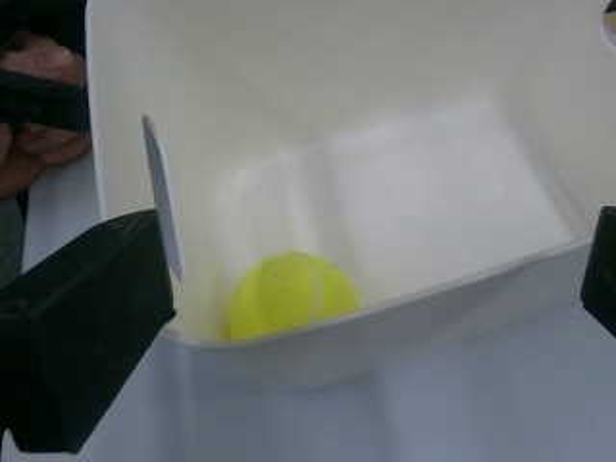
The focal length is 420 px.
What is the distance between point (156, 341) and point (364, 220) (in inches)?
5.93

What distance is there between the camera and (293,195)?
29.5cm

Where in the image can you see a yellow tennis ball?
(289, 293)

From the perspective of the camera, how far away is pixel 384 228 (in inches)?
10.99

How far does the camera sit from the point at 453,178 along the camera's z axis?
0.293 meters

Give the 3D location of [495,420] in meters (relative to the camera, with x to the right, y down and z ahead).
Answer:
(0.103, 0.104, 0.221)

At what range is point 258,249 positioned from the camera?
28.0 cm

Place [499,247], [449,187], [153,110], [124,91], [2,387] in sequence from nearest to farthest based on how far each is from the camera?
[2,387] → [124,91] → [153,110] → [499,247] → [449,187]

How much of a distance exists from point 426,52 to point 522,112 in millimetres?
90

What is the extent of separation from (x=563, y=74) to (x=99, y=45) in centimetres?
26.8

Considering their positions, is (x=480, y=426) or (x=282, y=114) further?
(x=282, y=114)

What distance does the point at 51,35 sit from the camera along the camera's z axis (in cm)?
26.9

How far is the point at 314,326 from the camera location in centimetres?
10.3

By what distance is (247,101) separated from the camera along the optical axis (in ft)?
0.874

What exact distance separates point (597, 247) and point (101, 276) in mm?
93

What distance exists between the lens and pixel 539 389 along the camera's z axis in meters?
0.226

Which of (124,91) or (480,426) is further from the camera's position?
(480,426)

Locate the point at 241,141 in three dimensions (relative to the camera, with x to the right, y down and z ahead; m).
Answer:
(-0.044, -0.060, 0.285)
